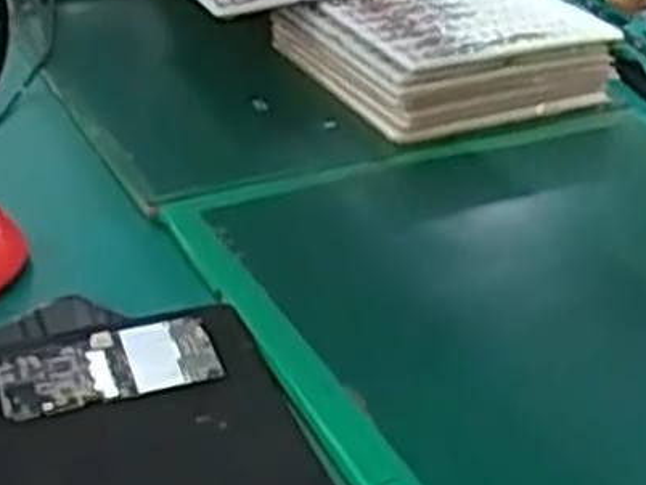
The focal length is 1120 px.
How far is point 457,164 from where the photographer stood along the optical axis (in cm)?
91.7

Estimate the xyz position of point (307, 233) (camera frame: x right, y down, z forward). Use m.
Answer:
(-0.010, -0.006, 0.846)

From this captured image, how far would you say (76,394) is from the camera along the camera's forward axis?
2.184 ft

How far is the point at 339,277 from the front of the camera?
0.84 metres

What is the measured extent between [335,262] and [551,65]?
0.940 feet

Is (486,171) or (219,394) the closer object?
(219,394)

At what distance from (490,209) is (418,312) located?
10.4cm

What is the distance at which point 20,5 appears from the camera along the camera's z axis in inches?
42.20

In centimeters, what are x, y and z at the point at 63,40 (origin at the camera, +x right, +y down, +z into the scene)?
(-25.0, -19.6, 114.8)

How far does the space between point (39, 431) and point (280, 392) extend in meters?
0.14

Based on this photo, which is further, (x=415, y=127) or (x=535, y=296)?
(x=415, y=127)

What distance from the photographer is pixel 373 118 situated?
94.8 centimetres

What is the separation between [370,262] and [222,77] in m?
0.29

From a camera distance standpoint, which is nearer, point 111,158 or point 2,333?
point 2,333

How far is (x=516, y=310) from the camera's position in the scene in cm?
83.3

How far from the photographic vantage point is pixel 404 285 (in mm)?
842

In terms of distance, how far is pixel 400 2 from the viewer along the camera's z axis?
1.02 metres

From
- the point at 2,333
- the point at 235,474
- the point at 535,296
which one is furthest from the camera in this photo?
the point at 535,296

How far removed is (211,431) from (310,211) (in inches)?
9.66

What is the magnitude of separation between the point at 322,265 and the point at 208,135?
294mm

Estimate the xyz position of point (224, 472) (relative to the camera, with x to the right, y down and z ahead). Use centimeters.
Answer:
(-5.4, 12.7, 62.4)

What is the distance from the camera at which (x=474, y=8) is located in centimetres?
100.4

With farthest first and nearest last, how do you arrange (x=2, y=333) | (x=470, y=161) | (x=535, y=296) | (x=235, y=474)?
(x=470, y=161) > (x=535, y=296) > (x=2, y=333) > (x=235, y=474)
